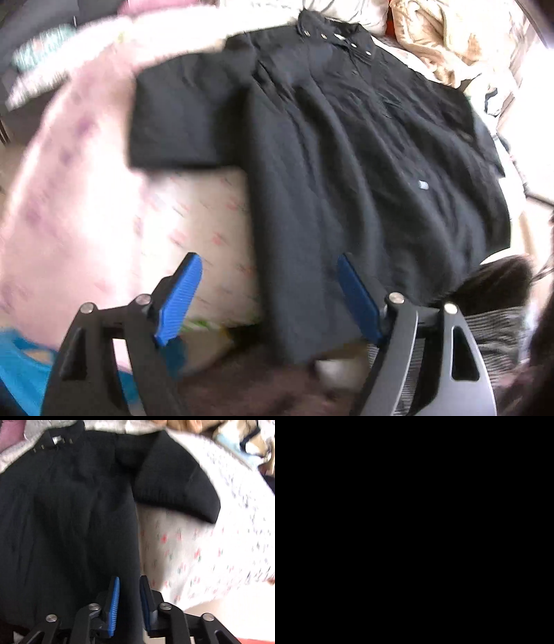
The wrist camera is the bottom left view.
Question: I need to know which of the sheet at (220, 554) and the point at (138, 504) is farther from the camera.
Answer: Farther: the point at (138, 504)

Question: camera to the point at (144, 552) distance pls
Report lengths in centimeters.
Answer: 23.5cm, roughly.

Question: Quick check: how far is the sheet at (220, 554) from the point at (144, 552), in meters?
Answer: It's about 0.143m.

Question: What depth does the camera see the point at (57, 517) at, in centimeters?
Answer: 26.7cm.

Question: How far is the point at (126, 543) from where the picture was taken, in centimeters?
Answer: Looks like 23.0cm.

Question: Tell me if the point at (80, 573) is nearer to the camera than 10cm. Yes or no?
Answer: No

